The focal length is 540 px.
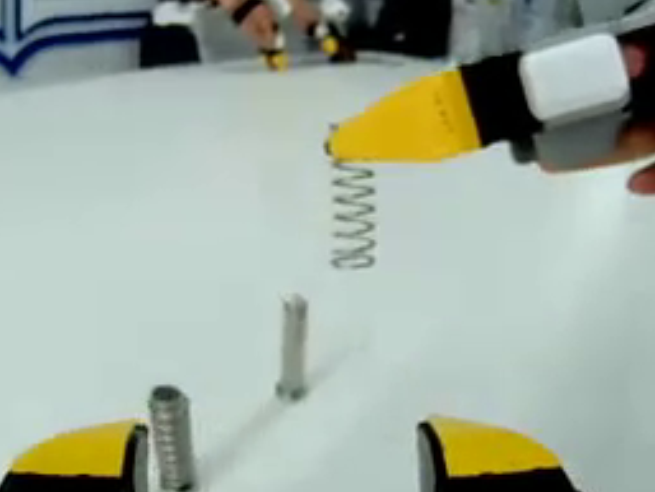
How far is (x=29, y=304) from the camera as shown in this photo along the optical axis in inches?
12.75

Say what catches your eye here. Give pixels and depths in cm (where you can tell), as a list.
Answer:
- loose spring (355,215)
- sprung pin (174,439): 19.8 cm
- bare pin (294,347): 26.5 cm

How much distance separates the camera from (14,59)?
1.90 m

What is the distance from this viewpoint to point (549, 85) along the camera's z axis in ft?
0.47

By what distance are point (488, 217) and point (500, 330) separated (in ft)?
0.64

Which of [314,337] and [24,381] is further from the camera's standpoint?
[314,337]

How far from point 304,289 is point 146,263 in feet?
0.40

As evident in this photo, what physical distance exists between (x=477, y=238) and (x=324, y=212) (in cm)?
14.3

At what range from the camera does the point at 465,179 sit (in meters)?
0.62

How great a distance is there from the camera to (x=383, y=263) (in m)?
0.42

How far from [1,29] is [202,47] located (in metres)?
1.13

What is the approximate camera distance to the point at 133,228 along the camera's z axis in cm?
44.2

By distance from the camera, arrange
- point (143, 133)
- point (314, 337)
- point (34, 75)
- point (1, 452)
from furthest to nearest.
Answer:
1. point (34, 75)
2. point (143, 133)
3. point (314, 337)
4. point (1, 452)

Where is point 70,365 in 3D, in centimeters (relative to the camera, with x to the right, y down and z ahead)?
(-14.4, 7.2, 27.8)

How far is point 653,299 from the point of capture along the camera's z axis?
38.6cm

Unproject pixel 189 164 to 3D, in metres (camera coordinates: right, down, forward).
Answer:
(-0.159, -0.093, 0.605)

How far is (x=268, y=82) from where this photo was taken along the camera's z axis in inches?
43.40

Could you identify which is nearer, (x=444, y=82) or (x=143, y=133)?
(x=444, y=82)
